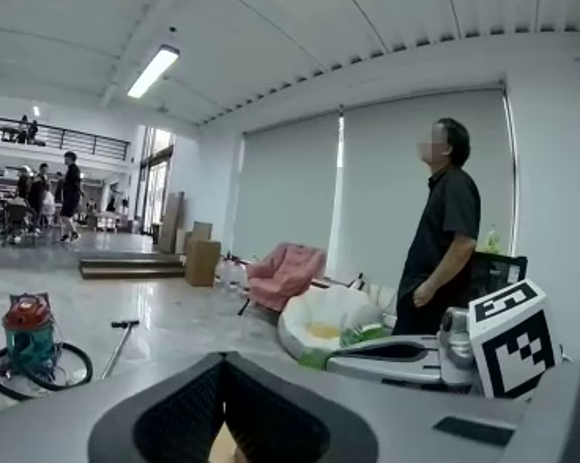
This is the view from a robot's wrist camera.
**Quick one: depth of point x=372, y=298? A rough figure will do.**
Roughly 230 centimeters.

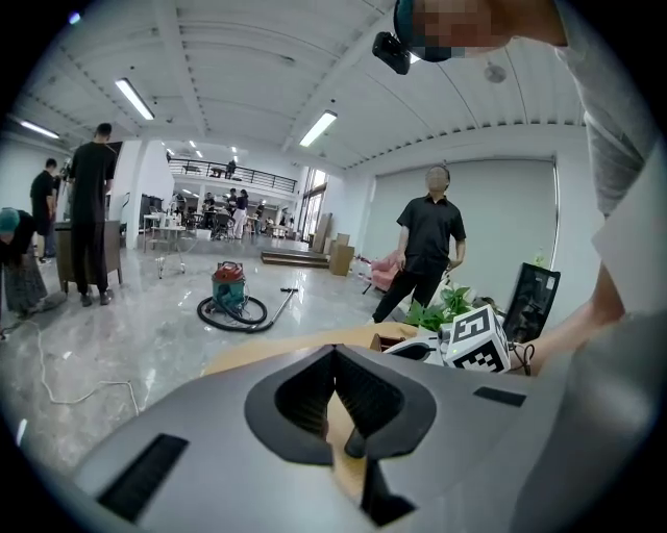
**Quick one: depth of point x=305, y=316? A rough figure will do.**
Roughly 160 centimeters.

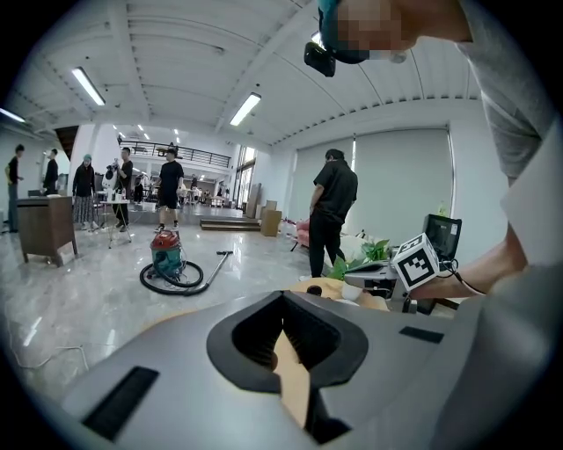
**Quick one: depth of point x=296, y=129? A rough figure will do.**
Roughly 297 centimeters.

